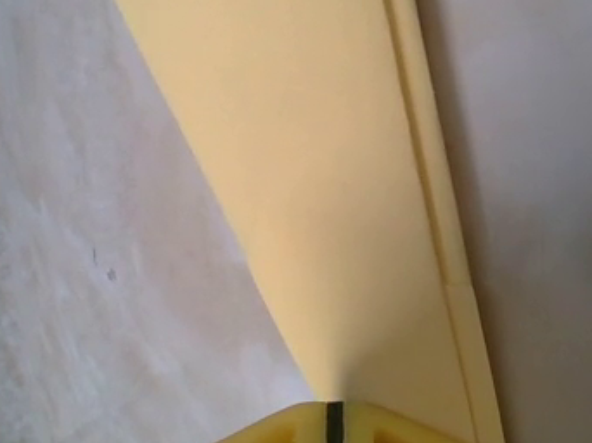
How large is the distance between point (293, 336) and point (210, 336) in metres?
0.032

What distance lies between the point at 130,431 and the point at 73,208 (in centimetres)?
5.8

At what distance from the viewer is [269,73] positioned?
0.088 metres

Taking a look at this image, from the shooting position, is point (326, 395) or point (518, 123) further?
point (326, 395)

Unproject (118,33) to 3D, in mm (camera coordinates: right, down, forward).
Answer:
(-34, -36, 131)

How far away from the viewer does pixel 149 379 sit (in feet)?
0.517

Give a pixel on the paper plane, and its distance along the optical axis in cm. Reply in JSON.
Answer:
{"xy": [281, 75], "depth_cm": 8.6}

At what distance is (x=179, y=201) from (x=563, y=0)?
0.273 ft

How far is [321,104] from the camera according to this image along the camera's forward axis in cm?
8.1

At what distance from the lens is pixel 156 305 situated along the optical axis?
0.475 ft

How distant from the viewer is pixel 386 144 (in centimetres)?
7.5

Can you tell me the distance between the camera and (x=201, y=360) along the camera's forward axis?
134 millimetres

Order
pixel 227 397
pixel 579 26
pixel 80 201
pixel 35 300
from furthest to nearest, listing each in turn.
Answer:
pixel 35 300, pixel 80 201, pixel 227 397, pixel 579 26

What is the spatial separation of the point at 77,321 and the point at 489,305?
14.4 cm

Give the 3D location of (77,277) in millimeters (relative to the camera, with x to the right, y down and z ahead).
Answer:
(-57, 15, 183)

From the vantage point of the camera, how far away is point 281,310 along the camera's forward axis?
10.2 cm

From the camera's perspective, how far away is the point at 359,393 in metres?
0.092

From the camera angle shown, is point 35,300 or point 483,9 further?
point 35,300
